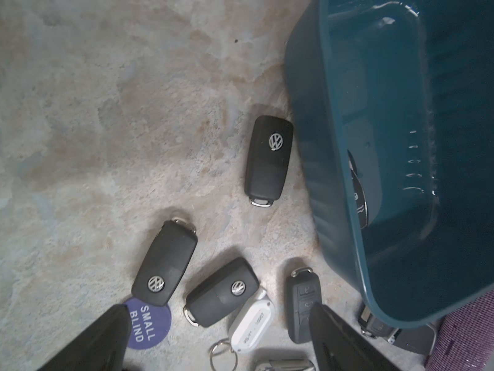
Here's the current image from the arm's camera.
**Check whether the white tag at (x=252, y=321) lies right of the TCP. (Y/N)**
Y.

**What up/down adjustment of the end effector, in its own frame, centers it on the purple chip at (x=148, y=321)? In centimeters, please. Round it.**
8 cm down.

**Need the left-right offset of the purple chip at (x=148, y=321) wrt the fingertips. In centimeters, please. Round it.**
6 cm to the left.

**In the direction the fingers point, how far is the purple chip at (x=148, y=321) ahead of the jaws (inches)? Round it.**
2 in.

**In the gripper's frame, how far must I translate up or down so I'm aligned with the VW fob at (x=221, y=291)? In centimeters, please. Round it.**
6 cm down.

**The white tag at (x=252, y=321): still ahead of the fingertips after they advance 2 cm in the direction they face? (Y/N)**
Y.

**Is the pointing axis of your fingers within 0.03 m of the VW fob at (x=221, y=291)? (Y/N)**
N.

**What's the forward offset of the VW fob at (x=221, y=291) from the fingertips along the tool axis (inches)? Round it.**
2 in.

